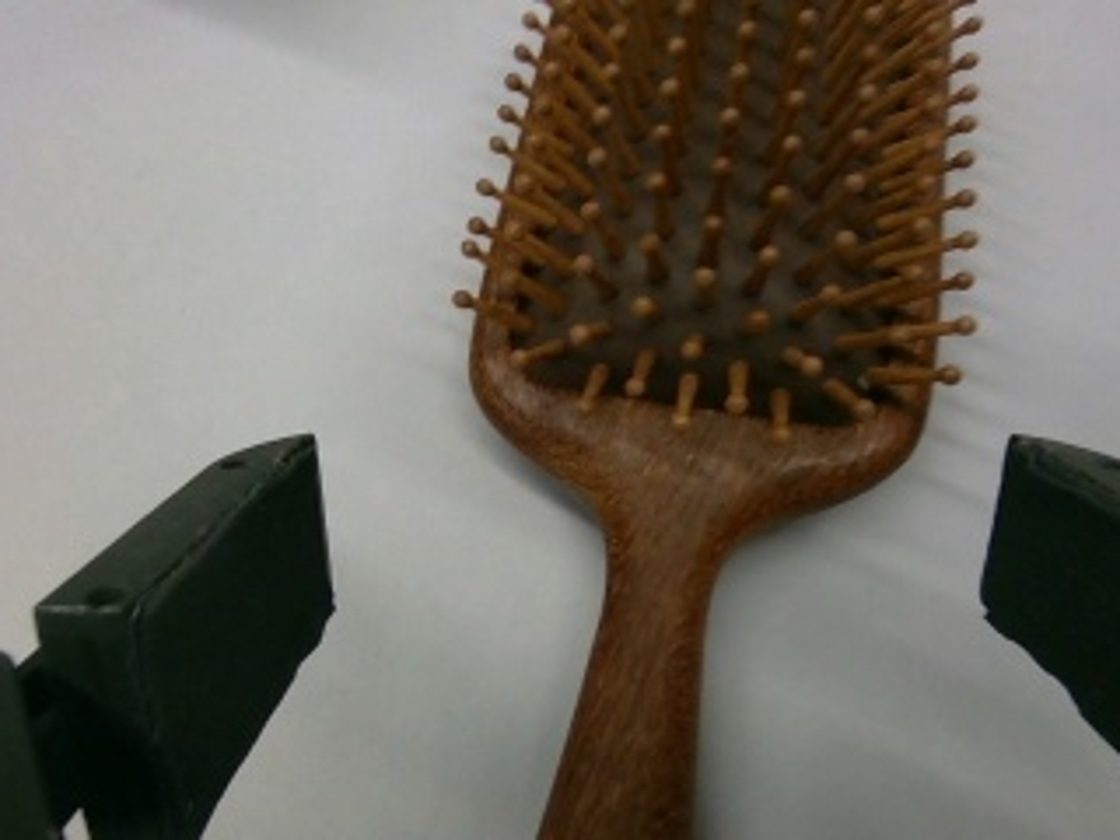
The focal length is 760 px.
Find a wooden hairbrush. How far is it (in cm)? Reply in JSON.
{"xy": [708, 323], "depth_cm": 13.1}
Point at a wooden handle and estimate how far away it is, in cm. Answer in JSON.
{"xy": [628, 771], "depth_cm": 11.7}
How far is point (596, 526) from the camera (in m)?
0.144
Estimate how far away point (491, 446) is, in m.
0.150
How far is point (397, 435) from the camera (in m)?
0.153
